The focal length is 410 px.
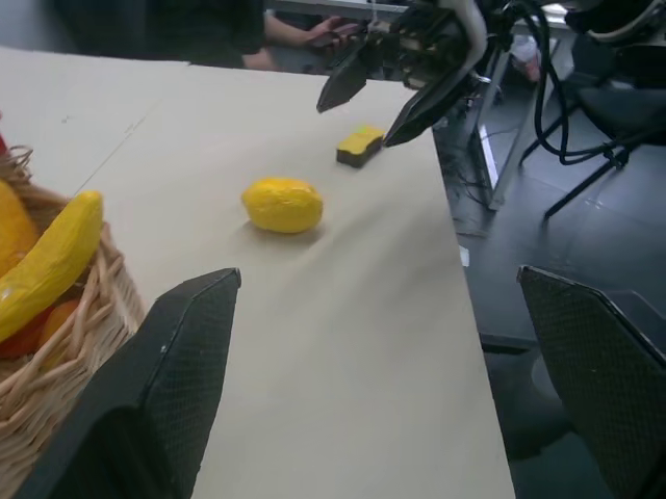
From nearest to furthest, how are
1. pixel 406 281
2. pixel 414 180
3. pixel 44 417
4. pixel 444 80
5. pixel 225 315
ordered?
pixel 225 315
pixel 44 417
pixel 444 80
pixel 406 281
pixel 414 180

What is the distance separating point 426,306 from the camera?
33.5 cm

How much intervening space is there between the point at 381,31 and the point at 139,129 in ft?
1.22

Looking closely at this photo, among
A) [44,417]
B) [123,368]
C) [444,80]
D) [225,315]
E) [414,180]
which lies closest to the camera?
[123,368]

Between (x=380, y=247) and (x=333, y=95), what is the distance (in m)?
0.14

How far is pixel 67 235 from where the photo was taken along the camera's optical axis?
0.626ft

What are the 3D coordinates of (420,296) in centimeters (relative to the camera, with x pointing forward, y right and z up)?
(34.1, 7.3, -3.8)

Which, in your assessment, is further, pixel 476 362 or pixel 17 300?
pixel 476 362

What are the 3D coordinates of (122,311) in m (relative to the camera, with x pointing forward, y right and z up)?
(0.203, -0.105, -0.030)

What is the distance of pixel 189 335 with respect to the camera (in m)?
0.07

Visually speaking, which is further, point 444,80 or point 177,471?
point 444,80

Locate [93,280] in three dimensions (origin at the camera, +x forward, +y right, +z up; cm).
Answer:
(19.2, -11.3, -1.4)

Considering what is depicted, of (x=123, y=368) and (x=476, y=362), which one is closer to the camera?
(x=123, y=368)

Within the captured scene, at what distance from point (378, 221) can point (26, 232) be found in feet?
0.94

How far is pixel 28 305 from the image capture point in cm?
18.8

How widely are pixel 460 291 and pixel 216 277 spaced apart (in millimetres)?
294

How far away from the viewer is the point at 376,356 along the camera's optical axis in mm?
297

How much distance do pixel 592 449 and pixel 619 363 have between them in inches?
0.76

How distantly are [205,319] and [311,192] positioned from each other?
293mm

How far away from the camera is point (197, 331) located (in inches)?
2.85

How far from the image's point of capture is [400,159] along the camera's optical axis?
1.657 ft

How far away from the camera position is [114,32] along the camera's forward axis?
908 mm

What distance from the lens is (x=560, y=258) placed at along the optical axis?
1.36 metres
